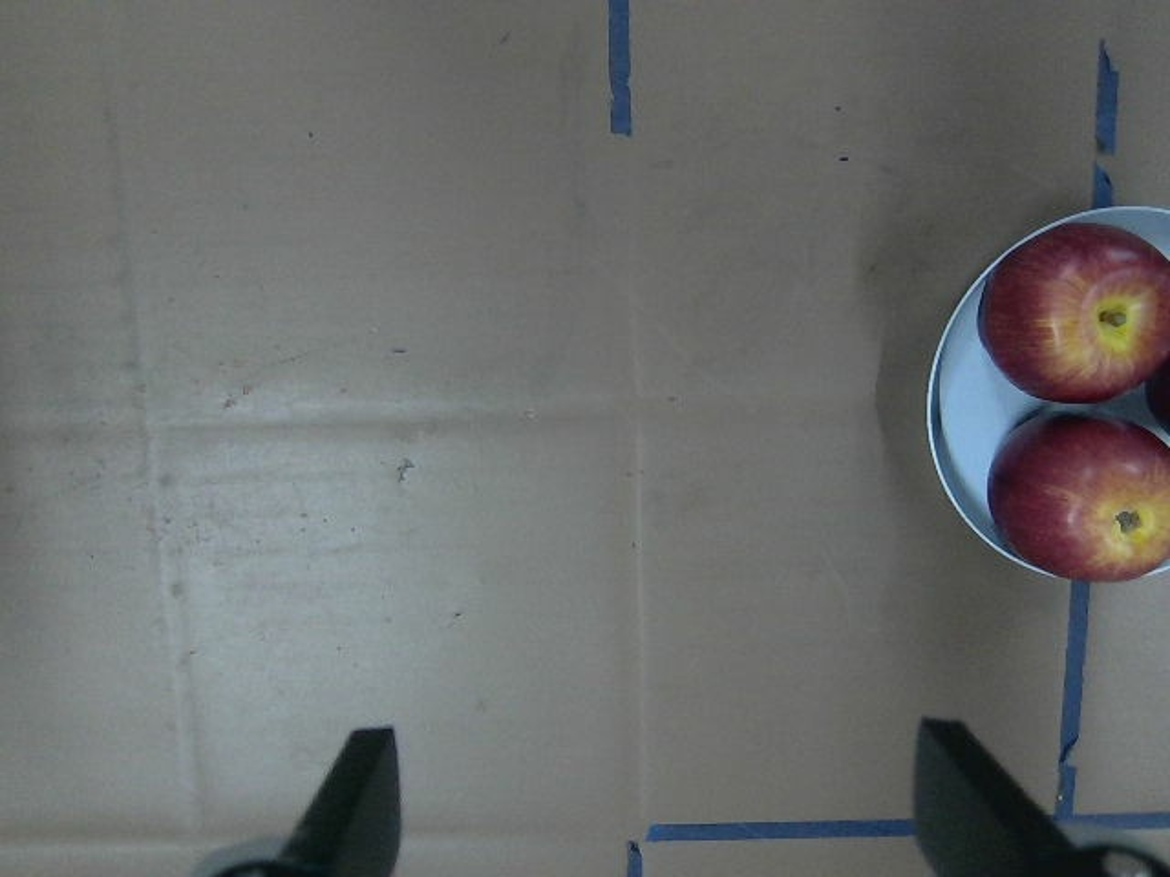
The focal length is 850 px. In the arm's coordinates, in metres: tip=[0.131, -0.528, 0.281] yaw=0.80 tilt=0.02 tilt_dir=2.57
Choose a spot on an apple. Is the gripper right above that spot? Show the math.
Apple: pixel (1074, 306)
Going straight down, the gripper lands at: (619, 509)
Gap right in the image ~ 0.187 m
Gap up in the image ~ 0.094 m
Image right, in the arm's axes = (cos(yaw), sin(yaw)) = (cos(0.80), sin(0.80)) = (0.697, 0.717)
Image up, in the arm's axes = (-sin(yaw), cos(yaw)) = (-0.717, 0.697)
Move = gap right * image right + gap up * image up = 0.187 * (0.697, 0.717) + 0.094 * (-0.717, 0.697) = (0.063, 0.200) m
New position = tip + move = (0.131, -0.528) + (0.063, 0.200) = (0.194, -0.328) m
Length of the move = sqrt(0.063**2 + 0.200**2) = 0.210 m
Lined up (within 0.02 m)? 0.210 >= 0.02, so no
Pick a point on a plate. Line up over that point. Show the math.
Plate: pixel (977, 406)
Going straight down, the gripper lands at: (619, 509)
Gap right in the image ~ 0.176 m
Gap up in the image ~ 0.050 m
Image right, in the arm's axes = (cos(yaw), sin(yaw)) = (cos(0.80), sin(0.80)) = (0.697, 0.717)
Image up, in the arm's axes = (-sin(yaw), cos(yaw)) = (-0.717, 0.697)
Move = gap right * image right + gap up * image up = 0.176 * (0.697, 0.717) + 0.050 * (-0.717, 0.697) = (0.087, 0.161) m
New position = tip + move = (0.131, -0.528) + (0.087, 0.161) = (0.218, -0.367) m
Length of the move = sqrt(0.087**2 + 0.161**2) = 0.183 m
Already lined up (within 0.02 m)? 0.183 >= 0.02, so no
